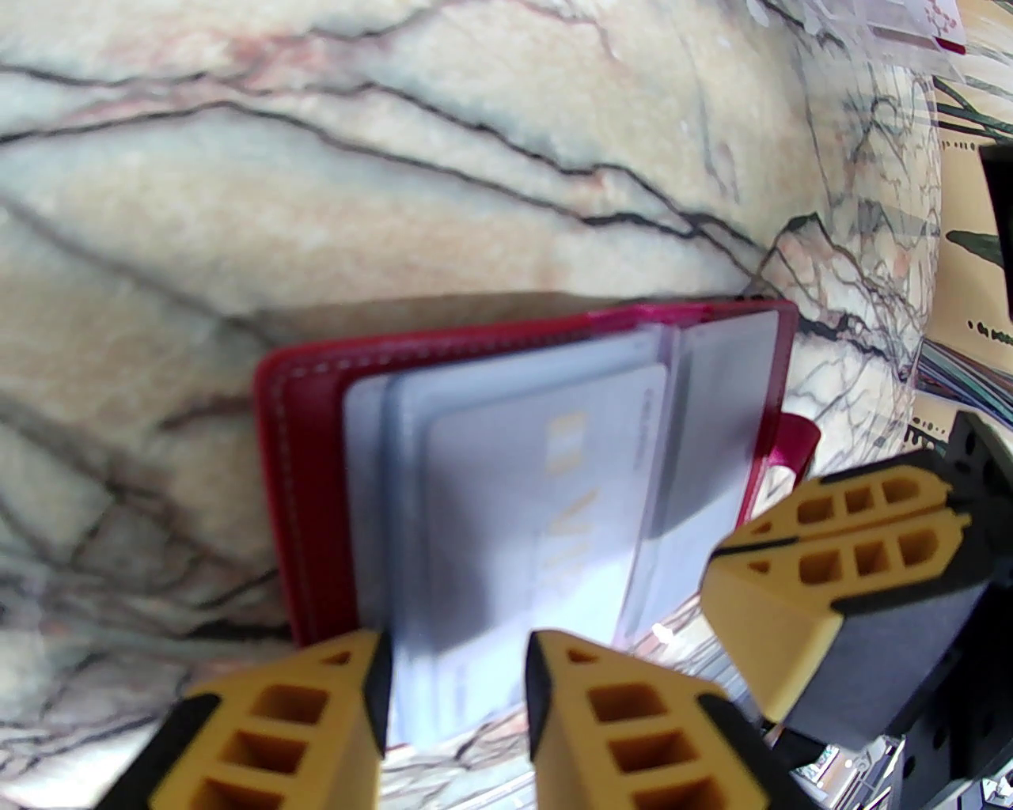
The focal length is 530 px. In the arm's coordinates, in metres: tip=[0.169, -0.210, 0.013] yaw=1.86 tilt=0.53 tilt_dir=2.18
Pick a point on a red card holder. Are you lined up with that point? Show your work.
Red card holder: pixel (301, 384)
Where the gripper would land: (431, 632)
Error right in the picture ≈ -0.018 m
Error up in the picture ≈ 0.050 m
Picture right, in the arm's axes = (cos(yaw), sin(yaw)) = (cos(1.86), sin(1.86)) = (-0.285, 0.958)
Picture up, in the arm's axes = (-sin(yaw), cos(yaw)) = (-0.958, -0.285)
Move = error right * picture right + error up * picture up = -0.018 * (-0.285, 0.958) + 0.050 * (-0.958, -0.285) = (-0.043, -0.031) m
Goal = tip + move = (0.169, -0.210) + (-0.043, -0.031) = (0.126, -0.241) m
Length of the move = sqrt((-0.043)^2 + (-0.031)^2) = 0.053 m
Lined up (within 0.02 m)? 0.053 >= 0.02, so no
